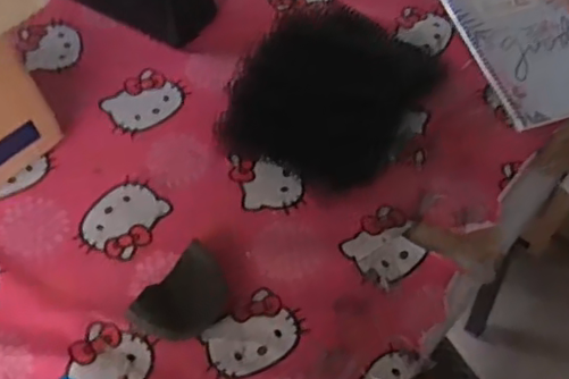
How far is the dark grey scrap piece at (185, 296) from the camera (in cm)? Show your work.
Opposite edges: (137, 331), (214, 254)
Physical size: about 9.8 cm
Apparent size = sqrt((214 - 137)^2 + (331 - 254)^2) = 109 px
Focal length: about 690 px
Distance = focal length * physical size / apparent size = 690 * 9.8 / 109 = 62.0 cm
